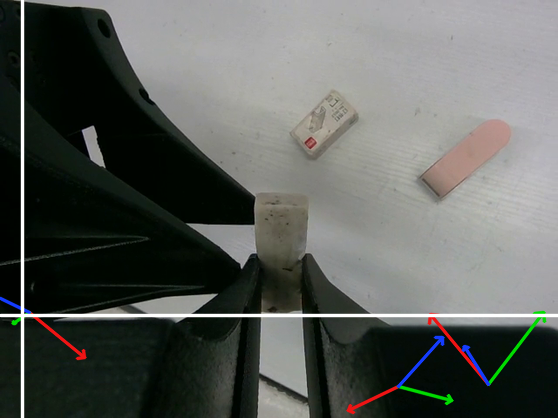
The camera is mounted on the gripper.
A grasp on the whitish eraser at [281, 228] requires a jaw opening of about 1.9 centimetres.
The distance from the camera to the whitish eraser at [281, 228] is 12.9 centimetres.
